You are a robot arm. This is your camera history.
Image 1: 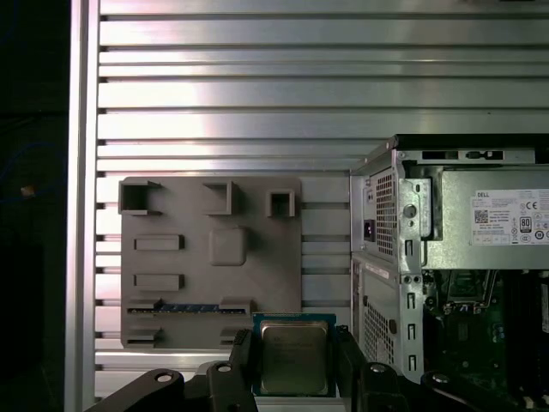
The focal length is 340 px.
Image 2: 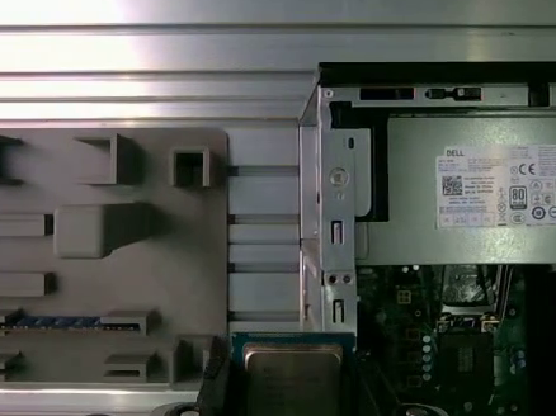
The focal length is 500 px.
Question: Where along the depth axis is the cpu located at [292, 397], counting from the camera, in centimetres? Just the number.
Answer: 14.8

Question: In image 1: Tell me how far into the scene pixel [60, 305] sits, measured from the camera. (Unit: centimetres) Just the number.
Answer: 125.3

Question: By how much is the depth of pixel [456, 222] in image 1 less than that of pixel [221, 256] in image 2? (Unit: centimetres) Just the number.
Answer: 15.4

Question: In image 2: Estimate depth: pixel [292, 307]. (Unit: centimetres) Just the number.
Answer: 41.8

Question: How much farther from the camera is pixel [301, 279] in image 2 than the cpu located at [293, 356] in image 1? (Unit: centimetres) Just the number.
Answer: 27.0

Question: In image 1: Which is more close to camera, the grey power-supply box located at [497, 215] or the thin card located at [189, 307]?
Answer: grey power-supply box

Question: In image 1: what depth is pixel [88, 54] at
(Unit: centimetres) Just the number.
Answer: 42.7

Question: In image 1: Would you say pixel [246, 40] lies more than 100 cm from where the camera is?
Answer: no

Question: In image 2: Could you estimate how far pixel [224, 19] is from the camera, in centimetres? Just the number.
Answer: 41.3

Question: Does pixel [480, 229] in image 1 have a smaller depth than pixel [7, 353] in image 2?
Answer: yes

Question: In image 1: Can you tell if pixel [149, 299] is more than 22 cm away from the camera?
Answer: yes

